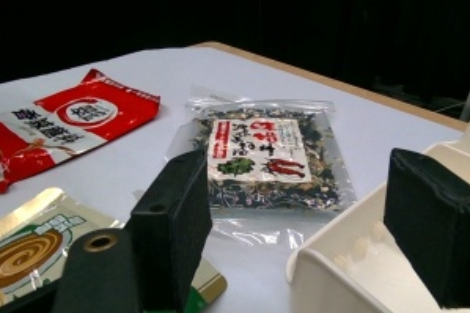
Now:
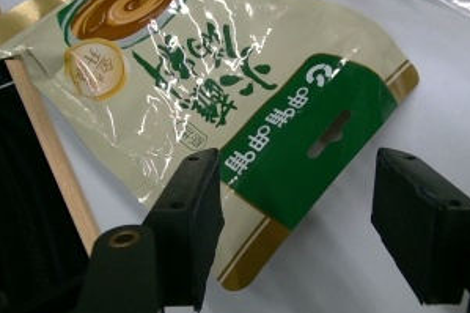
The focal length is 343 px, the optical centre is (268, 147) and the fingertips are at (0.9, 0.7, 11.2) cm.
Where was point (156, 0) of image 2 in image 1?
[41, 254]
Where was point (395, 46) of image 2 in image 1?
[210, 265]
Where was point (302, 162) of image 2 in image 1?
out of view
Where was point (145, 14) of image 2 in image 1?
[30, 266]
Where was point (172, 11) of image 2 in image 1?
[53, 260]
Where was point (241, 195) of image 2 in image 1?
out of view
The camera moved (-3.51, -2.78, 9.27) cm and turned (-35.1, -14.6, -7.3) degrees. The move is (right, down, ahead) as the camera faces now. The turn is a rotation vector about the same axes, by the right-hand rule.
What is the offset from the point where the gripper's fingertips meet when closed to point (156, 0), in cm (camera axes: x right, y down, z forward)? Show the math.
Match in image 1: (41, 254)
Lens distortion: small, but the parallax is too slight for a reliable depth
Depth ≈ 16.7 cm
Right of the camera = (x - centre x) · depth / focal length = (156 - 268) · 16.7 / 343 = -5.5 cm
Down from the camera = (y - centre y) · depth / focal length = (0 - 147) · 16.7 / 343 = -7.2 cm
Offset = (right, down, depth) - fingertips = (-5.5, -7.2, 16.7) - (0.9, 0.7, 11.2) = (-6.4, -7.9, 5.5) cm
If I closed now, would that point be between the fingertips? no
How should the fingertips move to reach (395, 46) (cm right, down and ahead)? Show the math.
Match in image 1: (210, 265)
Lens distortion: small
Without the rotation = (210, 265) rotated by (35.1, 14.6, 7.3) degrees = (300, 45)
Parallax in x = 300 - 395 = -95 px
Pixels from centre = 300 - 268 = 32 px
Depth = (focal length · move right - pixels from centre · move ahead) / parallax = (343 · (-3.51) - 32 · 9.27) / (-95) = (-1203.93 - 296.64) / (-95) = -1500.57 / (-95) = 15.8 cm
Right of the camera = (x - centre x) · depth / focal length = (395 - 268) · 15.8 / 343 = 5.9 cm
Down from the camera = (y - centre y) · depth / focal length = (46 - 147) · 15.8 / 343 = -4.7 cm
Offset = (right, down, depth) - fingertips = (5.9, -4.7, 15.8) - (0.9, 0.7, 11.2) = (5.0, -5.4, 4.6) cm
If I closed now, would that point be between the fingertips? no
